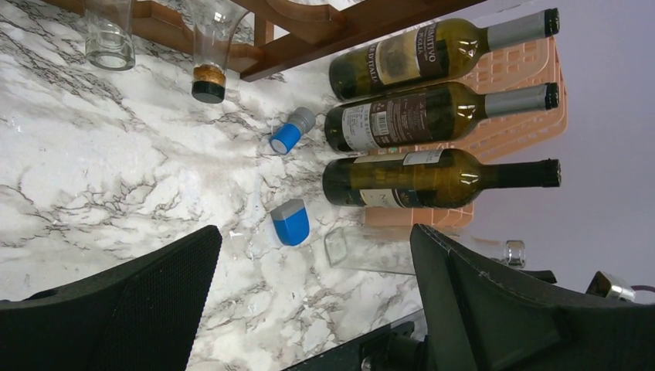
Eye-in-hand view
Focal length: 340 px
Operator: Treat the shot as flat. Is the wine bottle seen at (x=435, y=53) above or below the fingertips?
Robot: Above.
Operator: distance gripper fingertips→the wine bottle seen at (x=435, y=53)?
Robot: 34.8 centimetres.
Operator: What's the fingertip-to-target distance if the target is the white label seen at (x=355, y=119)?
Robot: 33.7 centimetres.
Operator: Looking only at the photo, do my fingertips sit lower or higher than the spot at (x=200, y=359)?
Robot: Higher.
